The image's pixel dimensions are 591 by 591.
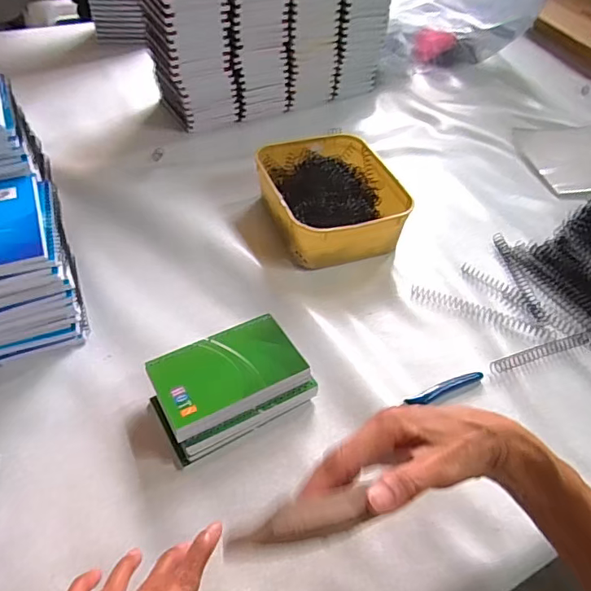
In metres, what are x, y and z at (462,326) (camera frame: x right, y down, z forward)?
(0.187, 0.034, 0.550)

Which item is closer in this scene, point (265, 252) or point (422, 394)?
point (422, 394)

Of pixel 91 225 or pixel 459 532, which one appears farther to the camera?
pixel 91 225

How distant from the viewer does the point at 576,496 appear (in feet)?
0.98

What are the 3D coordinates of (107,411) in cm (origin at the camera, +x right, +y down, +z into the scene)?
(-17.4, 10.8, 45.5)

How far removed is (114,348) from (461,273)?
41.4 centimetres

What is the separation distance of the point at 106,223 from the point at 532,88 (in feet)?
3.01

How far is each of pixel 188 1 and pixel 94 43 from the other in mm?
502

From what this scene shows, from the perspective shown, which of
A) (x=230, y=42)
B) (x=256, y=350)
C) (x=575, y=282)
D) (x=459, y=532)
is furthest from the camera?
(x=230, y=42)

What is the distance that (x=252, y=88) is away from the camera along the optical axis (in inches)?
32.27

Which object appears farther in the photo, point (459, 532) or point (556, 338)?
point (556, 338)

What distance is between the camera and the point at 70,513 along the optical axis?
39.2cm

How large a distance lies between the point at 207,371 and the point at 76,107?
65.8cm

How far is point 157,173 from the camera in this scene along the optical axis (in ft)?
2.40

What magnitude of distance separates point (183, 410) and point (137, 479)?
2.75 inches

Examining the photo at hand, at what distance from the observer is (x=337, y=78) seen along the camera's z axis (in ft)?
2.95

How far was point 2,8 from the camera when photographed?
1.95m

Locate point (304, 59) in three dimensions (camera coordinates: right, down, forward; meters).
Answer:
(0.016, -0.405, 0.843)

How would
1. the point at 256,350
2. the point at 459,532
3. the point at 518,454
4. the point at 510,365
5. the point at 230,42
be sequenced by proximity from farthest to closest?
the point at 230,42
the point at 510,365
the point at 256,350
the point at 459,532
the point at 518,454

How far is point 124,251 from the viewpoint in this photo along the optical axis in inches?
24.08

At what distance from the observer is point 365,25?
2.822 feet

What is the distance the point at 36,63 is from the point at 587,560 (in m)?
1.18

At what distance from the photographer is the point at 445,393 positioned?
19.24 inches
